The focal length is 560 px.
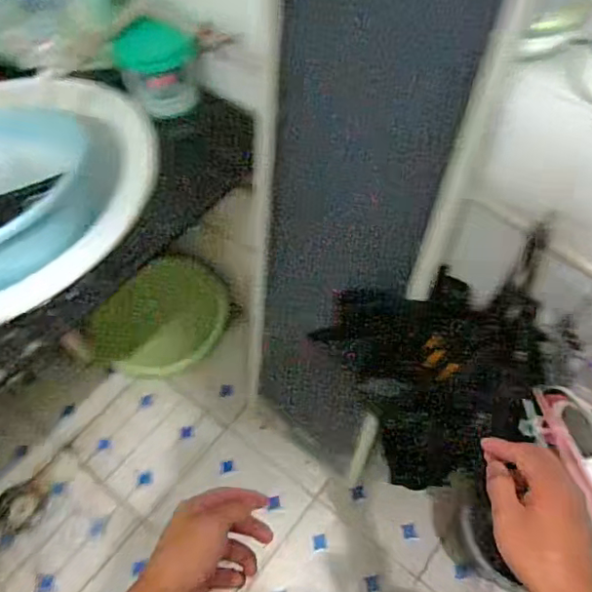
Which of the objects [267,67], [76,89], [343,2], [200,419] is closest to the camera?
[343,2]

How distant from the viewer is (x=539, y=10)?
0.575 metres

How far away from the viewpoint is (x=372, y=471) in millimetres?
1350

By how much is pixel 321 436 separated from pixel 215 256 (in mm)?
535

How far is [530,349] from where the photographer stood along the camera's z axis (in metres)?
0.809

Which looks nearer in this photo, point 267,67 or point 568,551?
point 568,551

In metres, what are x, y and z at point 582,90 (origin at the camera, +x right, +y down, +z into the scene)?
(0.318, -0.227, 0.606)

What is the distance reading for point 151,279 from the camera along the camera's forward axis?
5.004 feet

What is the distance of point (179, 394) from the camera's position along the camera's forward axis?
1.509 m

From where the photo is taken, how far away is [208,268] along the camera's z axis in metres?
1.508

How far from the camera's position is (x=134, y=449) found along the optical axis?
1.474m

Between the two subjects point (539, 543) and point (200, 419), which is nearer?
point (539, 543)

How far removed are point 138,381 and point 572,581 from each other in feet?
4.273

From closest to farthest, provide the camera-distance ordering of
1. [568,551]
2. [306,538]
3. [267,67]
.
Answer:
1. [568,551]
2. [267,67]
3. [306,538]

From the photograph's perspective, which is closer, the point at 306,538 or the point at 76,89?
the point at 76,89

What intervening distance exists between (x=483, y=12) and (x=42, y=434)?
1.403m

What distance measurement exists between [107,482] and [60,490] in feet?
0.376

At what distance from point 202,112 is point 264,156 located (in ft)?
0.995

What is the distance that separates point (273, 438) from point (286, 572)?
31.4cm

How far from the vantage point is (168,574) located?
0.448 meters

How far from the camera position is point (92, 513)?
54.82 inches

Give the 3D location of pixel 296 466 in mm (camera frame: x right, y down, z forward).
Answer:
(5, 423, 1388)

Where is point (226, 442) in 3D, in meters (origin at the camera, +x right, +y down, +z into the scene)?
(-0.172, 0.375, 1.446)
